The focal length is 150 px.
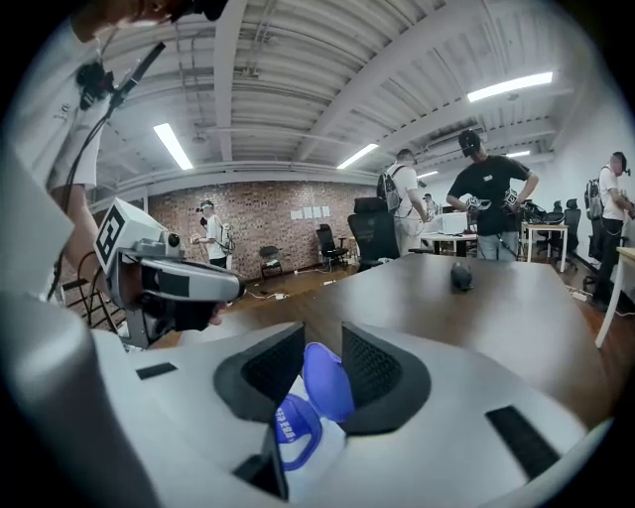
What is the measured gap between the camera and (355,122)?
2.290 metres

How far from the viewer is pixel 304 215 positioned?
3.841 metres

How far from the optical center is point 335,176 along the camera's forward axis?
4.132 metres

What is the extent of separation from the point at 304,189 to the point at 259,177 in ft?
3.890

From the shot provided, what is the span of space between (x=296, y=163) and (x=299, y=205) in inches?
41.85

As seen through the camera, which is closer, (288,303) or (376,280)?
(288,303)

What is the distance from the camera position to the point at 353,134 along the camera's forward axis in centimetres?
269.7

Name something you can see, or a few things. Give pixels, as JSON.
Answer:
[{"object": "lid", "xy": [326, 384]}]

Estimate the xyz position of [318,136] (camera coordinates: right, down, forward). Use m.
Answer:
(-0.006, -2.010, 2.258)

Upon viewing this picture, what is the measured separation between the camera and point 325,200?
412.3 centimetres

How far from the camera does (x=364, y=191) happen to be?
479.9 cm

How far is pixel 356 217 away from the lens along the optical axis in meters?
1.317

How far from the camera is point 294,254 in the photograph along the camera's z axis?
3.776 m

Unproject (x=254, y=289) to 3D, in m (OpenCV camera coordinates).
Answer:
(-1.345, 0.802, 2.911)

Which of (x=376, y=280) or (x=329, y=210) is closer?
(x=376, y=280)

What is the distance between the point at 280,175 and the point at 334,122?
1935 mm

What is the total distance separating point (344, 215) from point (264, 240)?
244.8 centimetres

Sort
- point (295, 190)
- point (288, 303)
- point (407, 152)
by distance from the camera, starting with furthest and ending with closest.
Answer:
point (295, 190), point (407, 152), point (288, 303)
